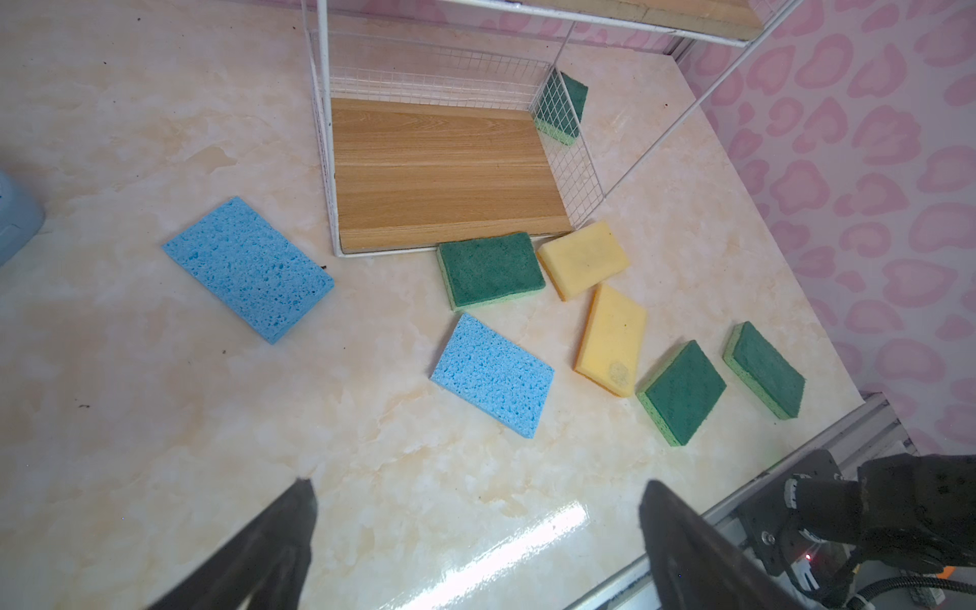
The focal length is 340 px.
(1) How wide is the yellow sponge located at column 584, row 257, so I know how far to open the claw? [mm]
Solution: 69 mm
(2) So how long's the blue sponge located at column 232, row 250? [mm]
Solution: 122 mm
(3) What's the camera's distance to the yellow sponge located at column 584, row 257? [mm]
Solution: 436 mm
